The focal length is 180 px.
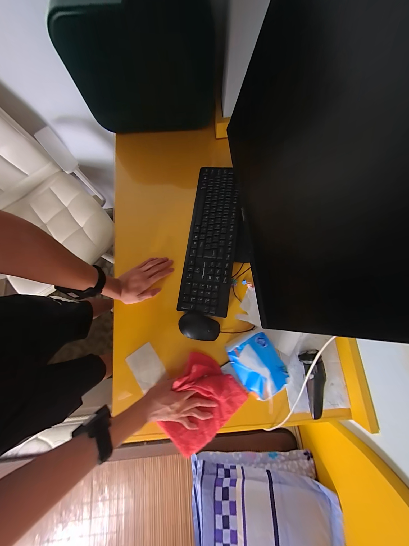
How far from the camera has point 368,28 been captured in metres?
0.399

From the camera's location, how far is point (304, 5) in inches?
12.53

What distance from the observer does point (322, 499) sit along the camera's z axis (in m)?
0.526

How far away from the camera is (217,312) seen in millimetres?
460

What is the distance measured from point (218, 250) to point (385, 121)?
739mm

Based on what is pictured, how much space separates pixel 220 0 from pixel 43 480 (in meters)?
0.919

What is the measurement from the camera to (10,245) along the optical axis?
235mm

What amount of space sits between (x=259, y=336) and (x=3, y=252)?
0.466 meters

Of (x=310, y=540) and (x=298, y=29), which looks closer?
(x=298, y=29)

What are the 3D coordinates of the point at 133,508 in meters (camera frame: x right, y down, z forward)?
(-0.260, 0.855, 0.648)

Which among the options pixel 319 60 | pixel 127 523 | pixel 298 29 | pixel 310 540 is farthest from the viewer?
pixel 127 523

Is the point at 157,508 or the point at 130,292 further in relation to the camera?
the point at 157,508

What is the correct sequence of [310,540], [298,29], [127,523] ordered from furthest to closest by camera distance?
[127,523]
[310,540]
[298,29]

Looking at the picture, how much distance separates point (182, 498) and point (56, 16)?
1.377 meters

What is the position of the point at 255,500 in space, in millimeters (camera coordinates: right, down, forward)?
(155, 684, 534)

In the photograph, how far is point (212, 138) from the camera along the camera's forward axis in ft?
1.962

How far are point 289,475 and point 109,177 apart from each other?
1.534m

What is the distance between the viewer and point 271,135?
2.174 feet

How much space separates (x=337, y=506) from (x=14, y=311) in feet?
3.237

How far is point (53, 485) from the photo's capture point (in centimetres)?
25.6

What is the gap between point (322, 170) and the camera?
80.7cm

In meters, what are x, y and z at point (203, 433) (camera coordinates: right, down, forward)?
(-0.002, 0.371, 0.410)

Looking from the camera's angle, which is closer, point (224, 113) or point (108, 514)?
point (224, 113)
